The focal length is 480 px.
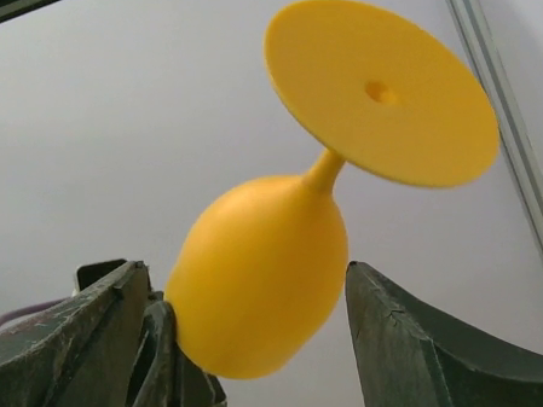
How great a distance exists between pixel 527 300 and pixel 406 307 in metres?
0.781

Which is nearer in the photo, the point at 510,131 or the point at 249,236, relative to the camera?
the point at 249,236

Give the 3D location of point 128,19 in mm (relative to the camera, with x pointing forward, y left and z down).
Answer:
(709, 215, -277)

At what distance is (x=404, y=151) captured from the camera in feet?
0.397

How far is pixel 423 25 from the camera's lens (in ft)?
2.397

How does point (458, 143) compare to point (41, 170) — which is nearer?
point (458, 143)

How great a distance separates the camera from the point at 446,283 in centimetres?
76.7

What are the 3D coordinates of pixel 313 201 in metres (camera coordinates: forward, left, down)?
(0.178, -0.016, -0.001)

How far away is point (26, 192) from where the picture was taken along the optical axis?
2.344 ft

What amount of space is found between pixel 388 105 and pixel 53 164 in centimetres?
68.9

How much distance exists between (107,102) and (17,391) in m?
0.704

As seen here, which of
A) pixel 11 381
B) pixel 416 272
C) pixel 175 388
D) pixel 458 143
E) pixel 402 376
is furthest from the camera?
pixel 416 272

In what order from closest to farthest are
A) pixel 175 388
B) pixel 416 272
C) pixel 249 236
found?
pixel 249 236
pixel 175 388
pixel 416 272

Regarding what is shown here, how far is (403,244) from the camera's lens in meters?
0.762

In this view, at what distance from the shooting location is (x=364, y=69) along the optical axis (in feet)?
0.441

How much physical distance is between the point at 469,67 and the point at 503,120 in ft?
0.321

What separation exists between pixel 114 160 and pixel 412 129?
65.2 cm

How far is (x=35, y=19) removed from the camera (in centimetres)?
70.4

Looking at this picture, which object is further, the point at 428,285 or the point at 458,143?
the point at 428,285

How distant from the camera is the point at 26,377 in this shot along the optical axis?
6.9 centimetres

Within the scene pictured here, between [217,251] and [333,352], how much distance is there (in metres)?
0.619

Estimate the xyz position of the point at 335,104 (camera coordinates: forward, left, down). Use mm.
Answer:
(123, -16, -25)

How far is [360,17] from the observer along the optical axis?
5.79 inches
